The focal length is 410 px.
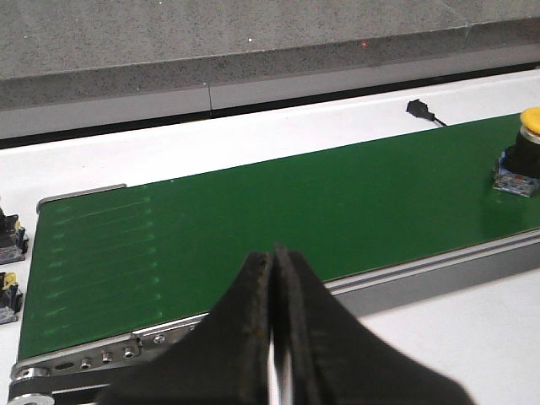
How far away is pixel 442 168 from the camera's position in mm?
407

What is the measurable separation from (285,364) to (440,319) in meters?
0.312

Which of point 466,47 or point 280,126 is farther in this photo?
point 466,47

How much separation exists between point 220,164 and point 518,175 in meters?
0.318

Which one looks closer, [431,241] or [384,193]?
[431,241]

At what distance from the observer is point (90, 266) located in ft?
1.076

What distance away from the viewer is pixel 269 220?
0.361 metres

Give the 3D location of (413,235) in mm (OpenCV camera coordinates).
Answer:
(119, 44, 348)

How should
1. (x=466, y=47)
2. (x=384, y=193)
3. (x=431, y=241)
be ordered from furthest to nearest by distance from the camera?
1. (x=466, y=47)
2. (x=384, y=193)
3. (x=431, y=241)

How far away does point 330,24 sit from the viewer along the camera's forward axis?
58.1 centimetres

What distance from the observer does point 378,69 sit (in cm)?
61.4

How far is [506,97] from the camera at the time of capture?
0.618 metres

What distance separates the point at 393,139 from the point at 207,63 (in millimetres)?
249

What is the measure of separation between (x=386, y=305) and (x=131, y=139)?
1.247ft

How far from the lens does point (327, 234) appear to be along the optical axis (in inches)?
13.78

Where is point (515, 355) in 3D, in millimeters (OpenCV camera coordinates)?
(202, 141, 343)

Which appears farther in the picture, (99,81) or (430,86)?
(430,86)

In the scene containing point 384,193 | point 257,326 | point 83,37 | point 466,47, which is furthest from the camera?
point 466,47

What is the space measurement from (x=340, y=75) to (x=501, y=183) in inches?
11.46

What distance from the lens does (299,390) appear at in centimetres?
6.9

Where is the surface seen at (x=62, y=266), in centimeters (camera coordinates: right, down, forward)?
(-16.4, 6.5, 32.8)

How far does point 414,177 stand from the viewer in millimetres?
398

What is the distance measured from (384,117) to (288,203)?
276 mm
